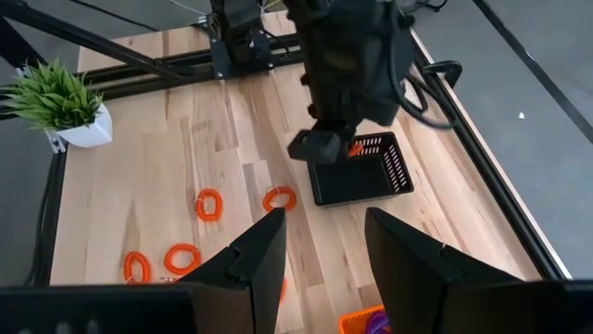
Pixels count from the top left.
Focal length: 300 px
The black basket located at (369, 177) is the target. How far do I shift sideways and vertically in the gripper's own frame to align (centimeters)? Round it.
Right by 11 centimeters, down by 15 centimeters
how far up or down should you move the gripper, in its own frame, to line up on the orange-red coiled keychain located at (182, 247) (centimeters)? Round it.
Down by 23 centimeters
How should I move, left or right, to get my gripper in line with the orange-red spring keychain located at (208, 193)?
Left
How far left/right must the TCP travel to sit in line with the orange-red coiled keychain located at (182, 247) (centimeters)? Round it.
Left by 20 centimeters
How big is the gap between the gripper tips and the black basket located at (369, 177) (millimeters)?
437 millimeters
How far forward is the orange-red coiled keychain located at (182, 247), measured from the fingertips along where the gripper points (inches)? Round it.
12 inches
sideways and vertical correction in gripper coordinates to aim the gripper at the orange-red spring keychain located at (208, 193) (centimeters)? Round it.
Left by 17 centimeters, down by 17 centimeters
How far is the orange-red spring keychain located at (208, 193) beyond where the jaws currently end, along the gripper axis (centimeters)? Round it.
37 centimeters
